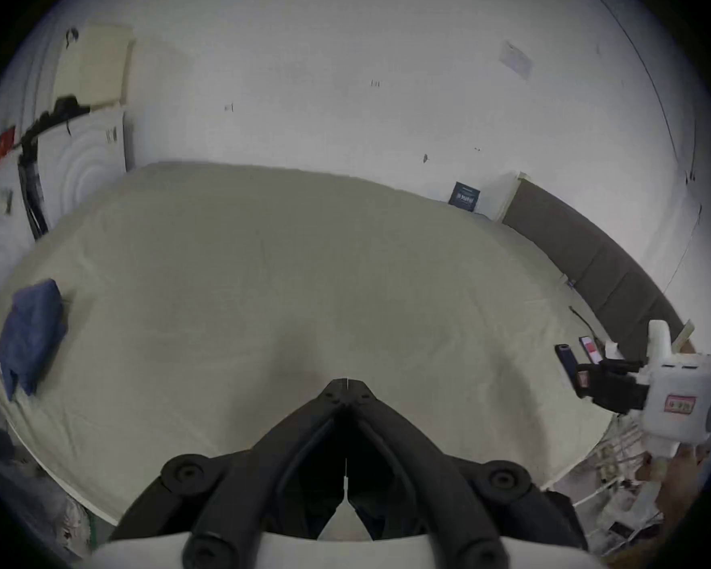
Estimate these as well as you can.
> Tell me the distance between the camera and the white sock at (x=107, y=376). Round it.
I can't see the white sock here.
> Do you have the bed in sight? (yes/no)
Yes
